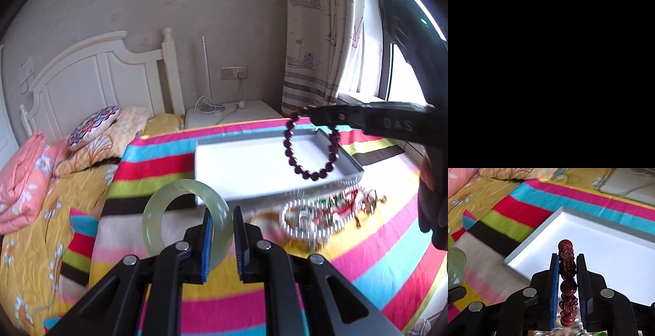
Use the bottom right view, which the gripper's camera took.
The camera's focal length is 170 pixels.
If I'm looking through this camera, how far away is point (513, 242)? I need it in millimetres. 342 mm.
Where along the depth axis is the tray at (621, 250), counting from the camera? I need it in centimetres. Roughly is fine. 29 cm.
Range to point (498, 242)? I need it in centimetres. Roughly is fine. 35 cm.
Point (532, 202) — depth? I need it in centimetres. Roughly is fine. 43 cm.
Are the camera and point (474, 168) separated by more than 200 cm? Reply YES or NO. NO.
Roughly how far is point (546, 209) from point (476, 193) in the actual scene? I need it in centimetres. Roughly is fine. 63 cm.
